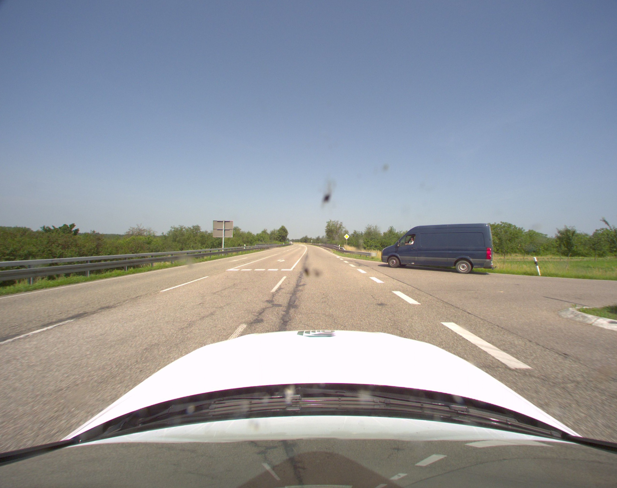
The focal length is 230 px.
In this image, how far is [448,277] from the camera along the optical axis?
9.72 m

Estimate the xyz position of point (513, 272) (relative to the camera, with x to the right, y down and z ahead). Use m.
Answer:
(10.69, 1.57, 12.28)

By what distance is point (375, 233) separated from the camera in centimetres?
7878

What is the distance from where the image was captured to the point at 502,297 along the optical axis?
614cm

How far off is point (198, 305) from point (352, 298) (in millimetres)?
3783

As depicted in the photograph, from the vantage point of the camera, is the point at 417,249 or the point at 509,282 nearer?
the point at 509,282

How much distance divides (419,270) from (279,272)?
7.28 meters

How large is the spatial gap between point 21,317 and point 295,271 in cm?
844

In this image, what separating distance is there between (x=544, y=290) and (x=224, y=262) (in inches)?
637

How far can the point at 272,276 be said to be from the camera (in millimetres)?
9677

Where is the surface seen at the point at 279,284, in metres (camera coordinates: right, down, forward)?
(-1.18, 1.43, 8.06)

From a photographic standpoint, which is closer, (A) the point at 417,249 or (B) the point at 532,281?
(B) the point at 532,281

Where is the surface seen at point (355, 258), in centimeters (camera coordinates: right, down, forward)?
(358, 133, 1951)

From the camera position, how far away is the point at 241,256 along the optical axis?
2320 cm

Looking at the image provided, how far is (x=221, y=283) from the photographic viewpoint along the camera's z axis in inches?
315

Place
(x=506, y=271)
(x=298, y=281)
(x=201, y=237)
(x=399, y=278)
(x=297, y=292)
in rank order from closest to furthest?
(x=297, y=292)
(x=298, y=281)
(x=399, y=278)
(x=506, y=271)
(x=201, y=237)

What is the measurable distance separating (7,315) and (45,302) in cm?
95

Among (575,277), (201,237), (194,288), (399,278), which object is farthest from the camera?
(201,237)

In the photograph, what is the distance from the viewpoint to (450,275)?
33.7ft

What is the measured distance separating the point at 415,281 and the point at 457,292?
1.84 meters

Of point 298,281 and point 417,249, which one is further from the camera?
point 417,249

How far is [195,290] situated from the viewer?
22.8 feet

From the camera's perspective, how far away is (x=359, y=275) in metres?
10.0
